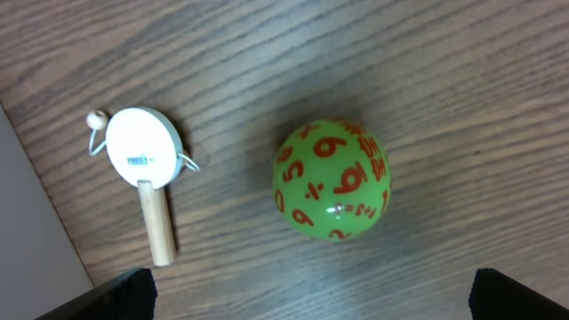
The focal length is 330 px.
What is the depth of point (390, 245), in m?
0.232
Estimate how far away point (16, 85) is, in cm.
20.4
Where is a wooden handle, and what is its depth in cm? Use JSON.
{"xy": [152, 197], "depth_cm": 20.7}
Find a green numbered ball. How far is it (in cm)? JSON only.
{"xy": [332, 167], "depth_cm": 15.3}
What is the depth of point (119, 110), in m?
0.208
